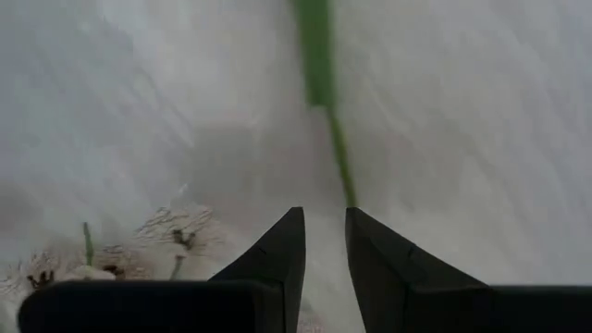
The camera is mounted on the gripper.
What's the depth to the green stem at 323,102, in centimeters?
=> Roughly 11.2 cm.
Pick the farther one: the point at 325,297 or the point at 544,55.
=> I'd go with the point at 325,297.
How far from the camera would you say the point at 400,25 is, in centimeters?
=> The camera is 10.5 cm from the point at 400,25.
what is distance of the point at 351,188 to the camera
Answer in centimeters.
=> It's 11.9 cm away.
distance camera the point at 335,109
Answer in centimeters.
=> That's 11.3 cm.
